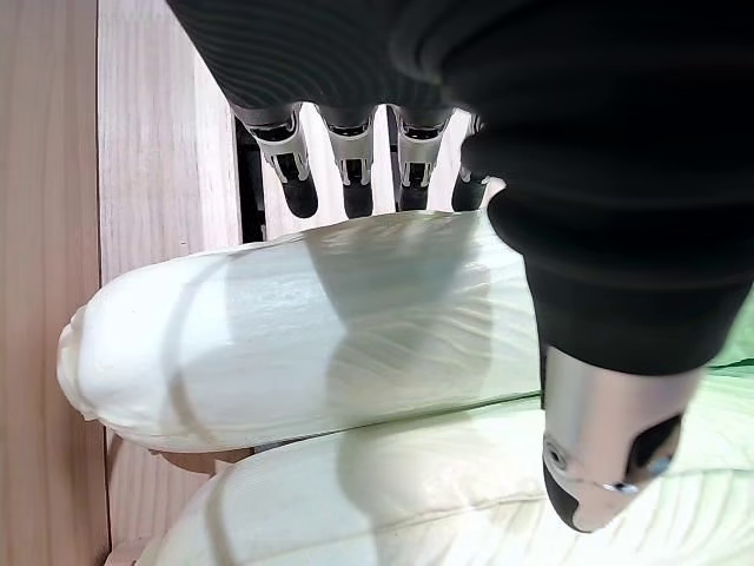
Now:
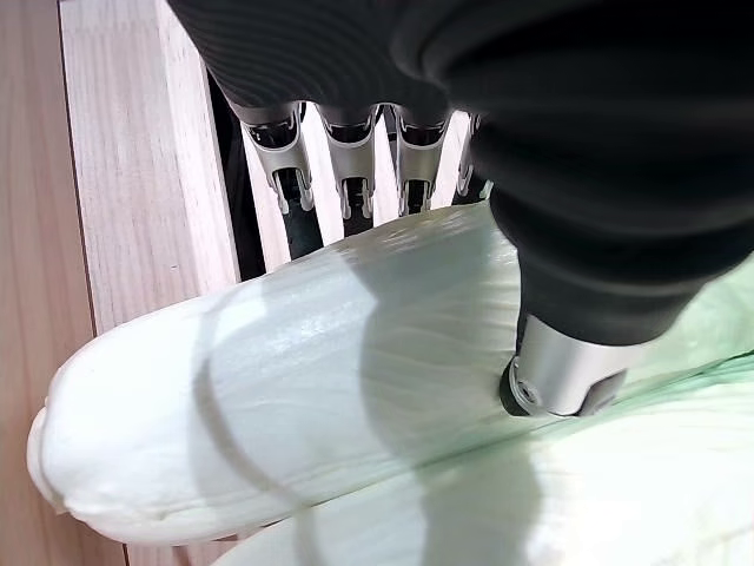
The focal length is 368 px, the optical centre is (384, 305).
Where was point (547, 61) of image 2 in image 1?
on the gripper
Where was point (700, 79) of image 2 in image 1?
on the gripper
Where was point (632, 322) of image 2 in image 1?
on the gripper
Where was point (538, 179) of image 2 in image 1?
on the gripper
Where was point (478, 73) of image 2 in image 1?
on the gripper
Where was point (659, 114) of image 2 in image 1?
on the gripper
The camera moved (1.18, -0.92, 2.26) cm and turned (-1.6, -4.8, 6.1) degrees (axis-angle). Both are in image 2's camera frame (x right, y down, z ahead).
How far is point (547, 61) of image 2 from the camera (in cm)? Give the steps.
Match in image 1: it moves with the camera, so can't triangulate
Estimated depth ≈ 4.1 cm
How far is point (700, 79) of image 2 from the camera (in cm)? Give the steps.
Match in image 1: it moves with the camera, so can't triangulate
Estimated depth ≈ 3.5 cm
